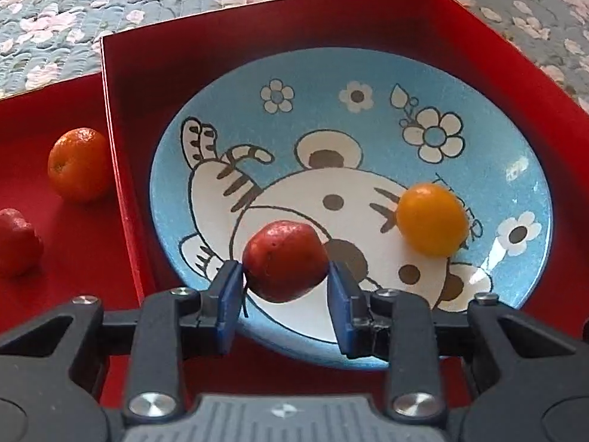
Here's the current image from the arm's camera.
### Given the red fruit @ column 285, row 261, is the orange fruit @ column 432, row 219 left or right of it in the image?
right

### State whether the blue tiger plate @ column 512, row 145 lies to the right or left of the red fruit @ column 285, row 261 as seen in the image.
right

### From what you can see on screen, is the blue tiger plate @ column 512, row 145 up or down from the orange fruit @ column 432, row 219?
up

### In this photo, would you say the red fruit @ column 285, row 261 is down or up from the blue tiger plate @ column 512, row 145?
down

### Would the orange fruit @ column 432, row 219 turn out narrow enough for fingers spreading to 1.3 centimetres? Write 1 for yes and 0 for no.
0

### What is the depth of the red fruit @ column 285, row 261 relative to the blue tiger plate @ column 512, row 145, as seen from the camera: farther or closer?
closer

